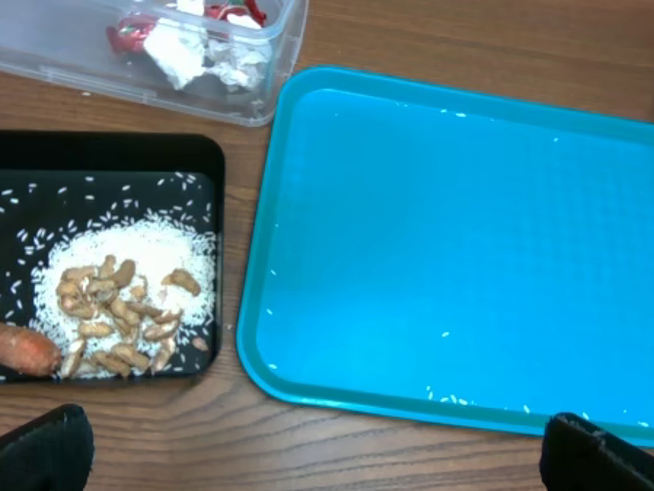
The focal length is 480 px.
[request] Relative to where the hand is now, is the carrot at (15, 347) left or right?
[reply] left
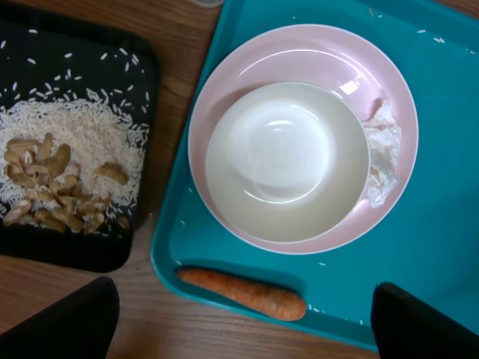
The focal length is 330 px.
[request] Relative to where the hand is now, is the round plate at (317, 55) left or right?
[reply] right
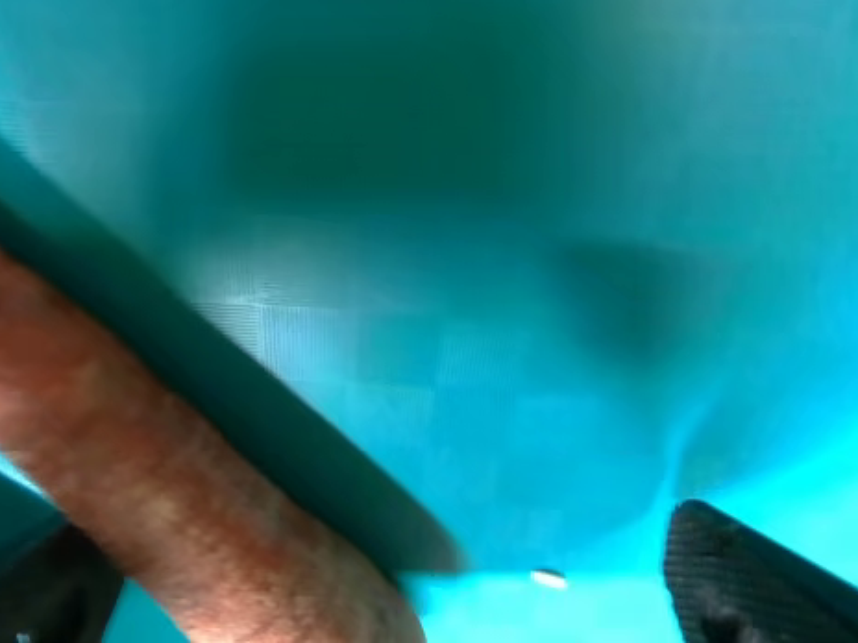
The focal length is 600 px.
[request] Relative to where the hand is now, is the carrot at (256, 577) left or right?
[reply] left
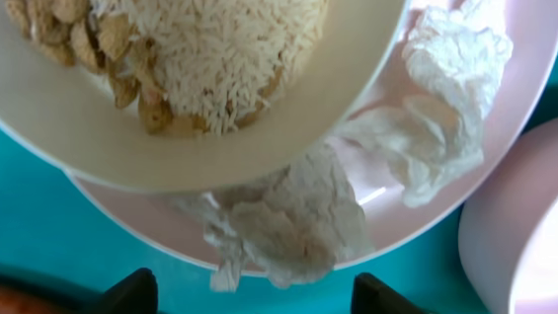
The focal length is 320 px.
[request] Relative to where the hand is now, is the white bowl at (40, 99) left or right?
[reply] left
